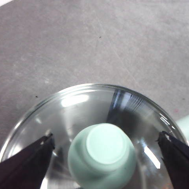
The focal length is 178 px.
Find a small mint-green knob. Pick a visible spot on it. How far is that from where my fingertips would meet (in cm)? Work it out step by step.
Where the fingertips would meet: at (108, 137), depth ≈ 12.3 cm
Small mint-green knob: at (103, 154), depth ≈ 11.0 cm
Forward = object depth - fingertip depth = 11.0 - 12.3 = -1.3 cm
Right of the fingertips ≈ -0.3 cm
Down from the fingertips ≈ 0.7 cm
Distance = √(forward² + right² + down²) = √((-1.3)² + (-0.3)² + 0.7²) = 1.5 cm
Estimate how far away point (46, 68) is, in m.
0.384
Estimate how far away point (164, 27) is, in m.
0.512
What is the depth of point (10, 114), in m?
0.316
